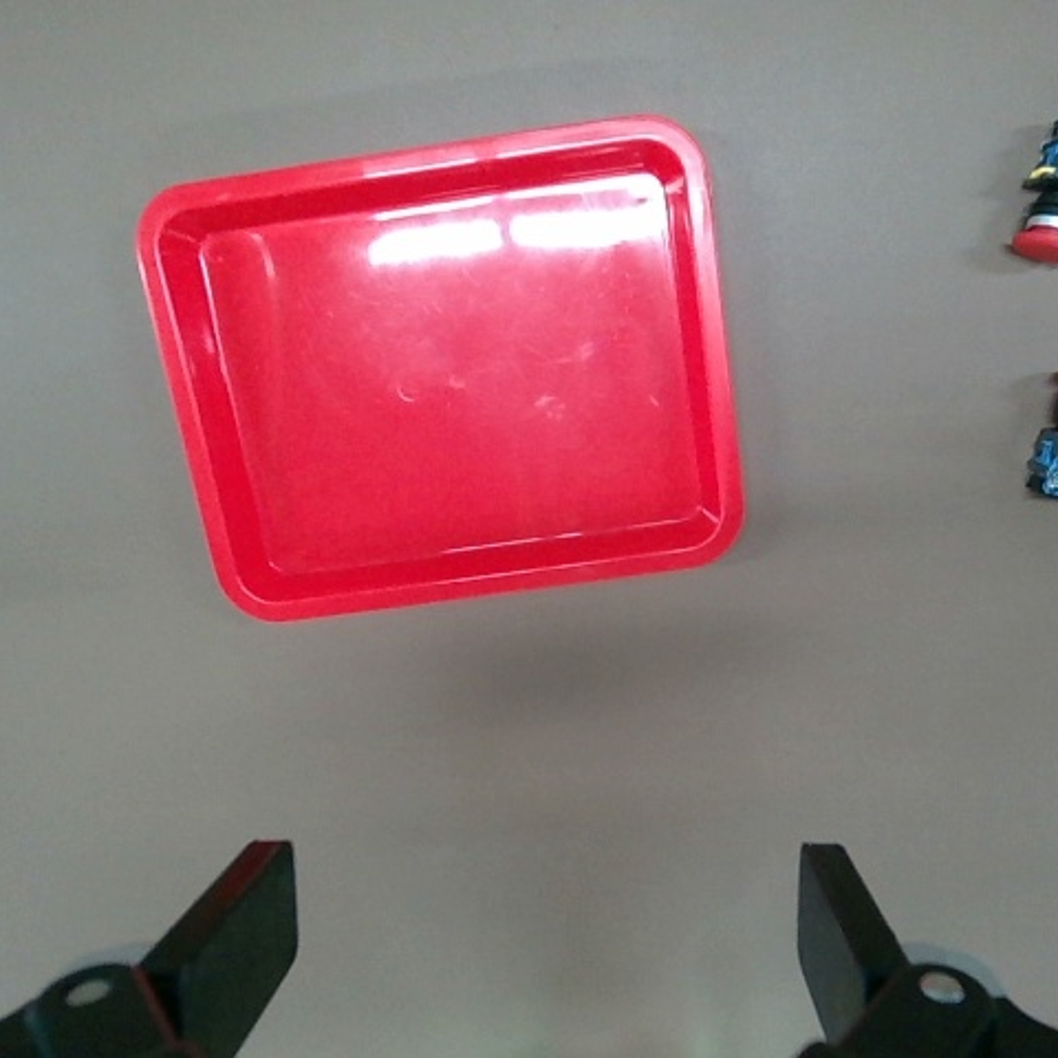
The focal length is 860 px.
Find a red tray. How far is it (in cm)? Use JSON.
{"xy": [444, 366], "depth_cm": 52.6}
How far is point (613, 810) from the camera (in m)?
0.60
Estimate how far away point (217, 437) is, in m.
0.51
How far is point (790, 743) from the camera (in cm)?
58.5
